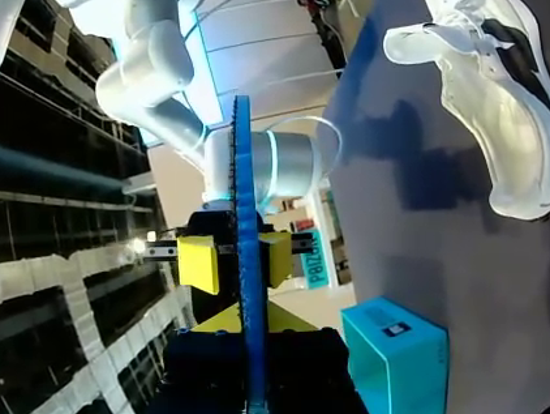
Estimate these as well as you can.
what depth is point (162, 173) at 2.20 m
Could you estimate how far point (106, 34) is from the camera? 0.49 m
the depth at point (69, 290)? 3.52 m
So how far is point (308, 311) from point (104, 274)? 4.14 m
